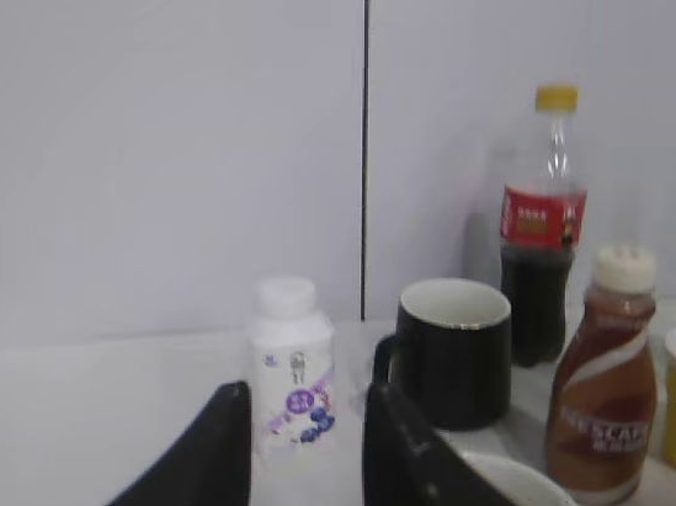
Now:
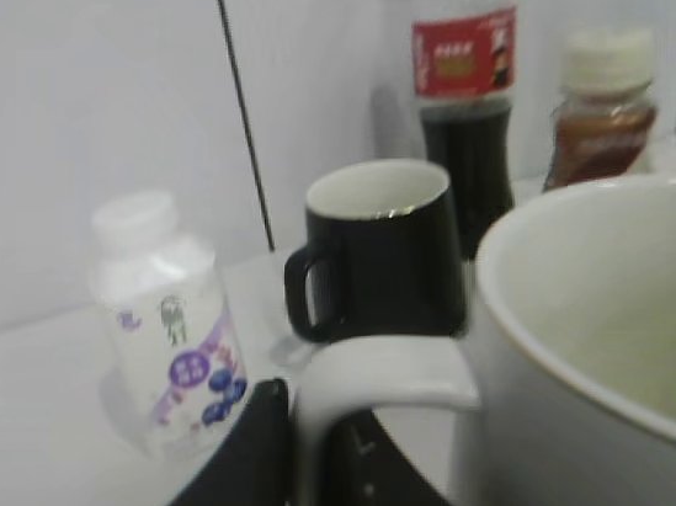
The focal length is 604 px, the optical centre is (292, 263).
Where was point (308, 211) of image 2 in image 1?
[400, 308]
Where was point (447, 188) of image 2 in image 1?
[508, 315]
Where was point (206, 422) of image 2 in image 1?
[302, 440]
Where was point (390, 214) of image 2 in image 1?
[462, 327]
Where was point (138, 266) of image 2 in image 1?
[285, 327]
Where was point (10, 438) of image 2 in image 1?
[160, 418]
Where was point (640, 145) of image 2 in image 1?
[641, 328]
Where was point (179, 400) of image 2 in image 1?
[288, 420]
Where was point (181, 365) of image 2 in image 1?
[295, 397]
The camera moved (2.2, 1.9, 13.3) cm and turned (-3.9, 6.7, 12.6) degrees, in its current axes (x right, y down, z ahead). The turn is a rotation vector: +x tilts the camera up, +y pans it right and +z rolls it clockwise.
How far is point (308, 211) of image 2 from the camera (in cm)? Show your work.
Match in image 1: (400, 308)
Lens distortion: small
Without the rotation = (400, 308) rotated by (3.9, -6.7, -12.6) degrees = (331, 250)
Disparity in y = 250 − 211 = 39 px
Pixels from centre = 250 − 263 = -13 px
Depth = (focal length × move down − pixels from centre × move ahead) ÷ disparity = (604 × 1.9 − (-13) × 13.3) ÷ 39 = (1147.6 − (-172.9)) ÷ 39 = 1320.5 ÷ 39 = 33.9 cm
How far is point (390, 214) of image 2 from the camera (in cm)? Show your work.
Match in image 1: (462, 327)
Lens distortion: small
Without the rotation = (462, 327) rotated by (3.9, -6.7, -12.6) degrees = (393, 255)
Disparity in y = 255 − 214 = 41 px
Pixels from centre = 255 − 263 = -8 px
Depth = (focal length × move down − pixels from centre × move ahead) ÷ disparity = (604 × 1.9 − (-8) × 13.3) ÷ 41 = (1147.6 − (-106.4)) ÷ 41 = 1254 ÷ 41 = 30.6 cm
